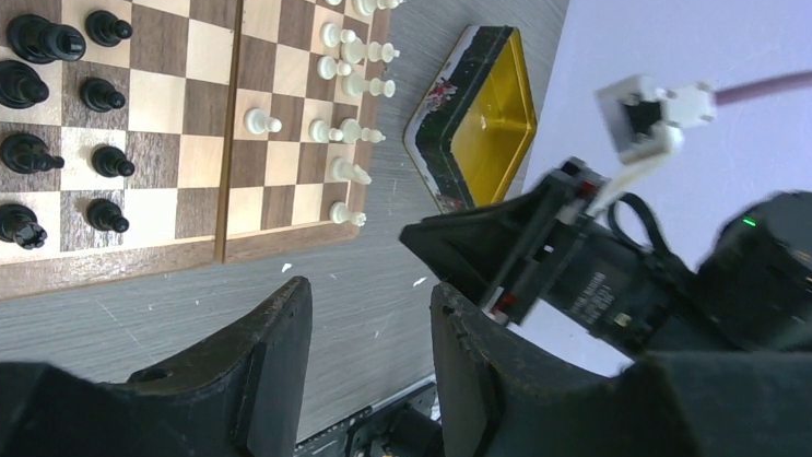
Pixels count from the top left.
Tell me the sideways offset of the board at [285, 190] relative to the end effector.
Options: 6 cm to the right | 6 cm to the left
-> 6 cm to the left
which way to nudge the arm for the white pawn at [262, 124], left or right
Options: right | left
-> left
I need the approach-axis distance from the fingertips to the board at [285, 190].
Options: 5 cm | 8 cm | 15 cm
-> 15 cm
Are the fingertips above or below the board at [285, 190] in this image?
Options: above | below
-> below
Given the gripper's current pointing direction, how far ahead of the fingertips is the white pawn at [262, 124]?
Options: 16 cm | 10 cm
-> 16 cm
